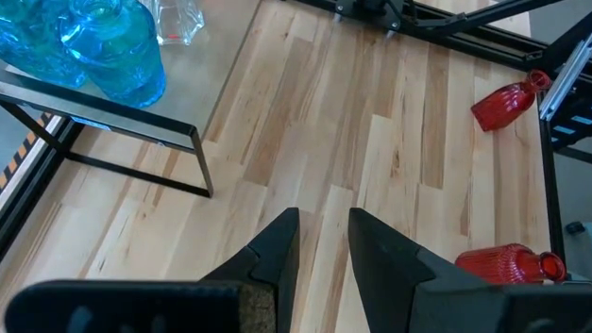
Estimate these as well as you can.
Prompt: Need the closer of the spot at [80, 213] and the spot at [166, 85] to the camera.
a: the spot at [80, 213]
b: the spot at [166, 85]
Response: b

Prompt: The spot at [271, 20] — depth?
a: 41 inches
b: 22 inches
Response: b

Prompt: Farther one, the spot at [333, 102] or the spot at [205, 176]?
a: the spot at [333, 102]
b: the spot at [205, 176]
Response: a

